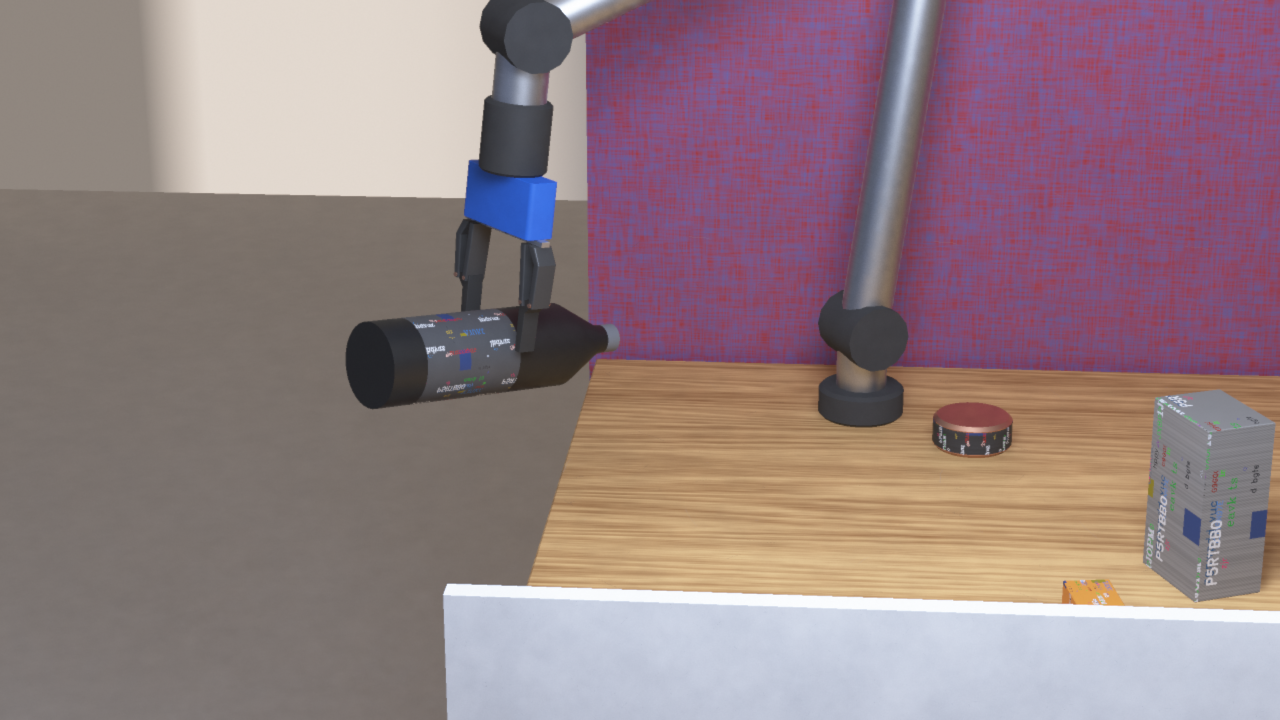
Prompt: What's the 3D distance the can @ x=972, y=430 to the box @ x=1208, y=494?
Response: 0.40 m

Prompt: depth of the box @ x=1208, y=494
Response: 2.12 m

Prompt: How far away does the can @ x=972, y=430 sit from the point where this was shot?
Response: 2.48 m

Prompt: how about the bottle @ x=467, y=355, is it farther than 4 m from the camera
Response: no

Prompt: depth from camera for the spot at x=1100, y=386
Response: 2.70 m

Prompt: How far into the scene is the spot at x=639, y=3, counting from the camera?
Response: 2.35 m

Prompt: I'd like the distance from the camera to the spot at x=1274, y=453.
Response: 2.50 m

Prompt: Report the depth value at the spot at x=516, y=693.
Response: 1.80 m

